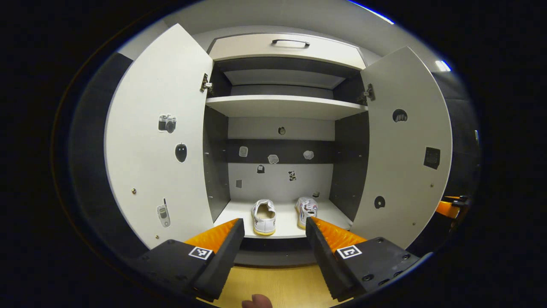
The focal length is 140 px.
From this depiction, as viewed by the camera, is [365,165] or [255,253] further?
[255,253]

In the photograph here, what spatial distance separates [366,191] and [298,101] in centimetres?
36.4

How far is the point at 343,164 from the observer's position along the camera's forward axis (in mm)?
513

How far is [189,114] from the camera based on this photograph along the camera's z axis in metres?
0.252

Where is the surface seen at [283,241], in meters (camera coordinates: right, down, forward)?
(0.046, 0.456, 0.531)

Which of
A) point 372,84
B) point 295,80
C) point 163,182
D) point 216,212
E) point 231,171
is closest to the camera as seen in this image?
point 163,182

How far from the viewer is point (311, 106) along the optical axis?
0.397 m

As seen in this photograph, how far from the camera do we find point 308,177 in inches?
24.87

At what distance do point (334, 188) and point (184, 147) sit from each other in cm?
61.3

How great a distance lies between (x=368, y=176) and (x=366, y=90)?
1.009 ft

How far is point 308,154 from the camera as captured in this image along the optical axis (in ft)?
2.035

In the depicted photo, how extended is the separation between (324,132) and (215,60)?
569 mm

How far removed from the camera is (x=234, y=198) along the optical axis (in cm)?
63.5

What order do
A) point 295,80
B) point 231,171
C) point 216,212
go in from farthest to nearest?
point 231,171, point 295,80, point 216,212

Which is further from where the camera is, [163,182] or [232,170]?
[232,170]

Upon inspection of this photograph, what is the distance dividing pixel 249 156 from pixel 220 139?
0.168 m

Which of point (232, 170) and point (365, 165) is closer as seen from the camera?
point (365, 165)

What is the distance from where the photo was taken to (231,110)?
1.497 ft

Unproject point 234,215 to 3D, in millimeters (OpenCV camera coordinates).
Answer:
(-154, 265, 478)

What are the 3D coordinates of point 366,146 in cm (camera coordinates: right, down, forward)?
(29.3, -3.5, 35.9)

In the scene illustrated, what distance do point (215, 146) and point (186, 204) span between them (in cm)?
27.4

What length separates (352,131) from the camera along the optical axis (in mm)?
442

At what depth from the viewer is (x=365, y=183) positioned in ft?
1.127
